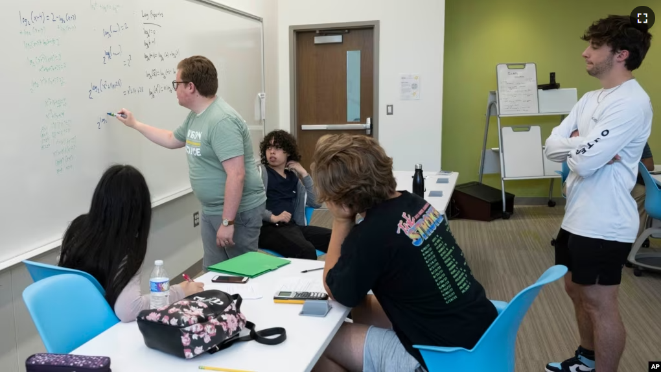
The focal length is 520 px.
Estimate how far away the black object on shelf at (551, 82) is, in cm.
563.3
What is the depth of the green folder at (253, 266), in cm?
205.9
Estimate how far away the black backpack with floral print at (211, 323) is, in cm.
133.2
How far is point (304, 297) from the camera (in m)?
1.701
